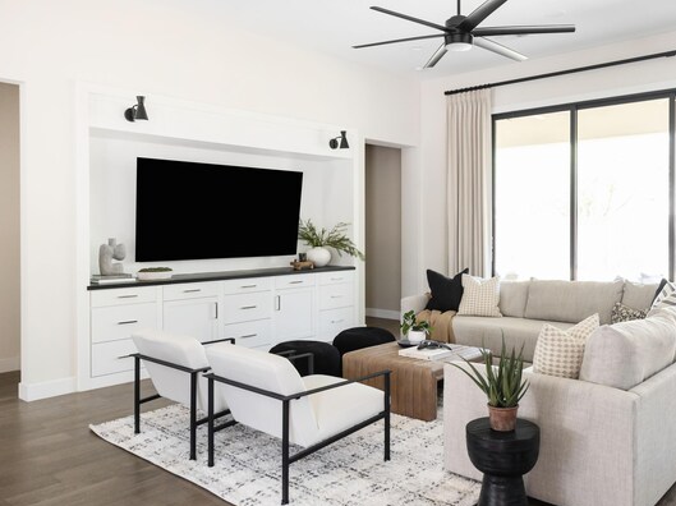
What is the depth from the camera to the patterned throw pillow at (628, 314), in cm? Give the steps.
Edge pixels: (610, 318), (646, 312)
Physical span across the line of sight ≈ 30.1 cm
Apparent span = √((646 - 610)² + (318 - 312)²) = 36 px
Focal length ≈ 600 px
Depth = focal length · physical span / apparent span = 600 · 30.1 / 36 = 501.7 cm
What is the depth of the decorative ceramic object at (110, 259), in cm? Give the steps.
Edge pixels: (112, 238), (112, 275)
Physical span across the line of sight ≈ 32.6 cm
Apparent span = 275 - 238 = 37 px
Depth = focal length · physical span / apparent span = 600 · 32.6 / 37 = 528.6 cm
